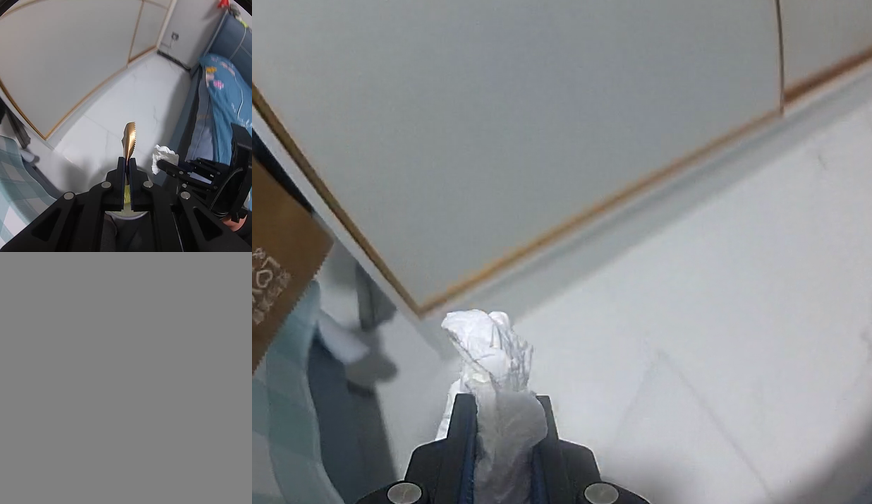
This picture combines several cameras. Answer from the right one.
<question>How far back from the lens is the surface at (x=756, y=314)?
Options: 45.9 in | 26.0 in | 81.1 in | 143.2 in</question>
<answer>26.0 in</answer>
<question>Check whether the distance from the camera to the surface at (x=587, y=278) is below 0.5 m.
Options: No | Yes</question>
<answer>No</answer>
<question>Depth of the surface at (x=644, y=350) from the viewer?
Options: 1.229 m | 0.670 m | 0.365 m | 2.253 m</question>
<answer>0.670 m</answer>
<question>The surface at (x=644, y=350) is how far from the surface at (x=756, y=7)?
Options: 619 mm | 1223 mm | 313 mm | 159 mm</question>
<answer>619 mm</answer>
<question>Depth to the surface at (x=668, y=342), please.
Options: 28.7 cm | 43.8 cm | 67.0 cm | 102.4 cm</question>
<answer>67.0 cm</answer>
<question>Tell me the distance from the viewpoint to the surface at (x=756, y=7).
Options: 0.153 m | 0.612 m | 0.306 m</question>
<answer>0.612 m</answer>
